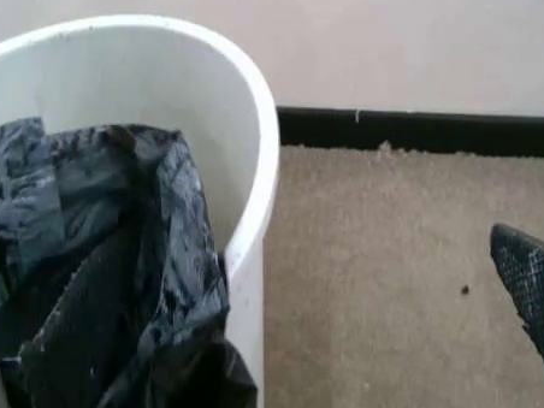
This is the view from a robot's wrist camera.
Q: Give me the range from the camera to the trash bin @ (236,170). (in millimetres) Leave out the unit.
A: 308
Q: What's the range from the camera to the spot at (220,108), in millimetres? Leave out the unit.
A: 295
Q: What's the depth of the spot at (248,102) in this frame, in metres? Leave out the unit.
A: 0.249
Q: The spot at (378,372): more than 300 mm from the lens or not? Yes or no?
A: yes
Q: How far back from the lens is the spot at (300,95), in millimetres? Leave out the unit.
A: 611
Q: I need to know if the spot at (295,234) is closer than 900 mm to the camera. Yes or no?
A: yes
